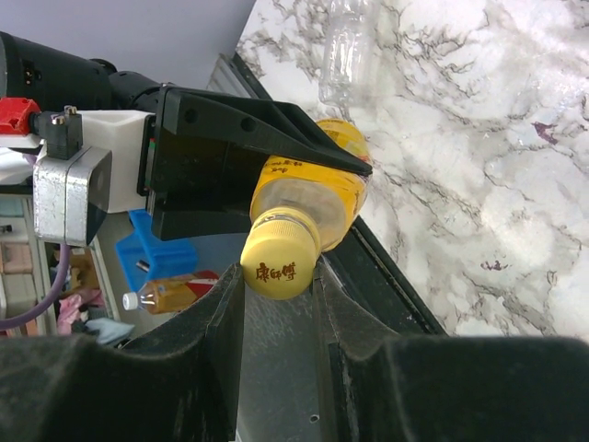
1. Please identify which of the yellow cap and the bottle seen at (x=306, y=203) is nearest the camera.
yellow cap
2. What is the maximum extent of the yellow cap (cm)? Number only.
3.8
3. Any idea how wide the yellow cap is (cm)? Number only.
2.7
4. What's the straight distance from the bottle seen at (x=306, y=203) over to the yellow cap seen at (x=281, y=252) (cm)? Number only.
5.7
